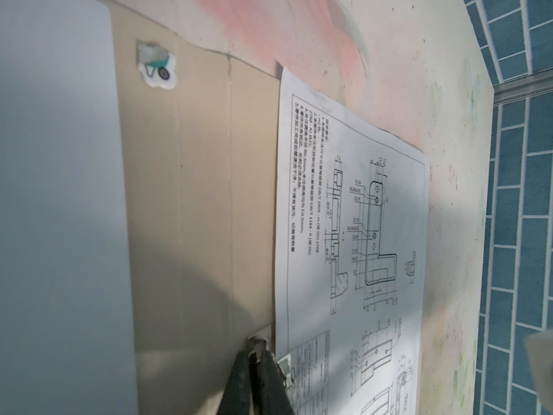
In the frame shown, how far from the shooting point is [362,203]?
0.160 metres

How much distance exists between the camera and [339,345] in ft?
0.466

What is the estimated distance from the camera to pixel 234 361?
3.43 inches

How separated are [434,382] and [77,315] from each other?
0.416 metres

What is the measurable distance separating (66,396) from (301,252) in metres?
0.096

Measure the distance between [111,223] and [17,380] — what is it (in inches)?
1.58

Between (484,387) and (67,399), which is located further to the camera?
(484,387)

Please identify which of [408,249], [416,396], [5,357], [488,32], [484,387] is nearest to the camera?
[5,357]

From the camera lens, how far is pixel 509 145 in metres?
0.606

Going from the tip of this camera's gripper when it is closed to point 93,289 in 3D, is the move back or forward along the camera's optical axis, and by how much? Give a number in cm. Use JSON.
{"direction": "back", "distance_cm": 3.2}

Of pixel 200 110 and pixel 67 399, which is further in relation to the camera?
pixel 200 110

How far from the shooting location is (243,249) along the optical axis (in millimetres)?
91

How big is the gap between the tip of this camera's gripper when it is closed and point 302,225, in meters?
0.060

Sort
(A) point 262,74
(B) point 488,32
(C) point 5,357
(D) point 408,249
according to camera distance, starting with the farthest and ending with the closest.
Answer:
(B) point 488,32 → (D) point 408,249 → (A) point 262,74 → (C) point 5,357

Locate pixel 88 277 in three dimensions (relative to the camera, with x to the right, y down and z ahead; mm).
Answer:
(-51, 18, 56)

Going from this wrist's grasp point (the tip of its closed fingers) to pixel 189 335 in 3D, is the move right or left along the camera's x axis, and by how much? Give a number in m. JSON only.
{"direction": "left", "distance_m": 0.019}

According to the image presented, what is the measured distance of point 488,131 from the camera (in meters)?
0.538

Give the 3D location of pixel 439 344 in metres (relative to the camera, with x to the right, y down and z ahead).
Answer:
(0.220, 0.175, 0.328)

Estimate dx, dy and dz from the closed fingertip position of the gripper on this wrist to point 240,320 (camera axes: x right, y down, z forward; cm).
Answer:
(-0.4, -1.5, 0.0)

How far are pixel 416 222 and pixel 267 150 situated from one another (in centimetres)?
20.0

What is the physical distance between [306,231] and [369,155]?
0.270 feet

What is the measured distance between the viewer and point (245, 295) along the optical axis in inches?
3.62

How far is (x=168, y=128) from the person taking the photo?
73 mm

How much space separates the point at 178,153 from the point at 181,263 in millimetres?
34

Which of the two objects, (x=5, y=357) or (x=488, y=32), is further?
(x=488, y=32)

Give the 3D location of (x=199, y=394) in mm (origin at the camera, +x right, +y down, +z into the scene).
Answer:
(-28, 63, 77)

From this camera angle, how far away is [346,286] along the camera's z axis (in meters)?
0.147
